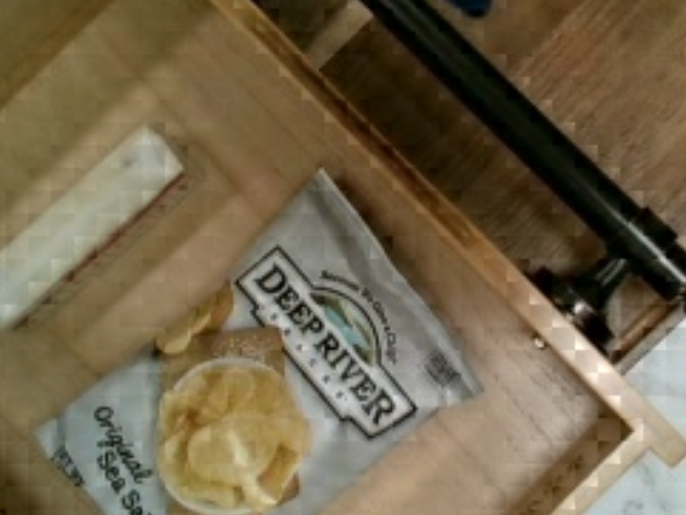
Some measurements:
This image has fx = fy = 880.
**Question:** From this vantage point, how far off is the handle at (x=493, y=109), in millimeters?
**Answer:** About 376 millimeters from the camera.

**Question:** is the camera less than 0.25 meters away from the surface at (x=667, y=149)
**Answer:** No.

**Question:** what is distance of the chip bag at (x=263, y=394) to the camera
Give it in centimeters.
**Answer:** 40.6 centimeters or so.

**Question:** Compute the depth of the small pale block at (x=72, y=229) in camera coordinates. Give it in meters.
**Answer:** 0.435 meters from the camera.

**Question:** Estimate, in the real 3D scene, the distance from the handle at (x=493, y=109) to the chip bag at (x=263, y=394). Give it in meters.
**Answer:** Approximately 0.164 meters.

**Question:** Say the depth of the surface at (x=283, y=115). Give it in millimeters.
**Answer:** Somewhere near 453 millimeters.

